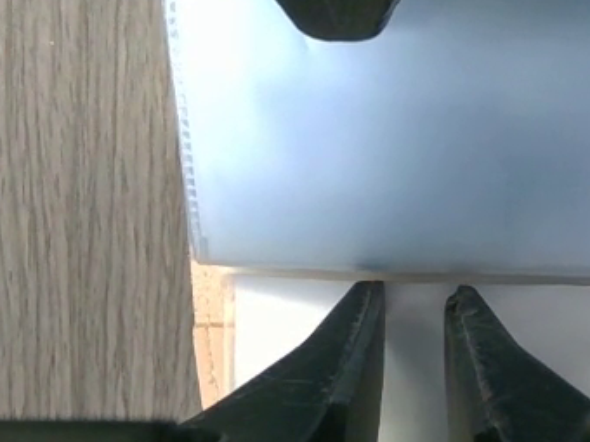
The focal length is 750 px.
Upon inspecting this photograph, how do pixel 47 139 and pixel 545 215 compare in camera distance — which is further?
pixel 47 139

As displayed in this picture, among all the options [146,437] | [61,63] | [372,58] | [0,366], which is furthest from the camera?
[0,366]

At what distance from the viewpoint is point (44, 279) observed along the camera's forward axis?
16.8cm

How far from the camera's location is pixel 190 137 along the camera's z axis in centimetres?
13.0

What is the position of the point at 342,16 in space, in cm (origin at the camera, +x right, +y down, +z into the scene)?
(0.6, -2.5, 9.2)

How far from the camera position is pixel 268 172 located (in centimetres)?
13.0

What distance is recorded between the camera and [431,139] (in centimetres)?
12.3

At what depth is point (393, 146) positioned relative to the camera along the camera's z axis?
0.124 m

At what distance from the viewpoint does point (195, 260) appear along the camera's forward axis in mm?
145

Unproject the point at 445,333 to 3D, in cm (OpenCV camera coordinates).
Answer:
(2.8, 2.1, 13.8)

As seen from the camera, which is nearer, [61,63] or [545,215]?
[545,215]

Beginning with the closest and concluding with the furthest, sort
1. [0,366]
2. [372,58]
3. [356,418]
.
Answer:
[356,418] < [372,58] < [0,366]

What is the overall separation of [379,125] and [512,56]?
2.4cm

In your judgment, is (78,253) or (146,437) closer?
(146,437)

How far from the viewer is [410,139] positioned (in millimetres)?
124

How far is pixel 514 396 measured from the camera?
0.280 feet

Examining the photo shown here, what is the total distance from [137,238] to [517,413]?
0.100 metres

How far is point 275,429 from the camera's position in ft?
0.258

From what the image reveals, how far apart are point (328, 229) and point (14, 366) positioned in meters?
0.086

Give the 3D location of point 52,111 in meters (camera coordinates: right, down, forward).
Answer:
(-0.045, -0.021, 0.153)

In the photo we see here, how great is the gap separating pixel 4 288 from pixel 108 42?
60 mm

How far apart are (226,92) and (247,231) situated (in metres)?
0.025
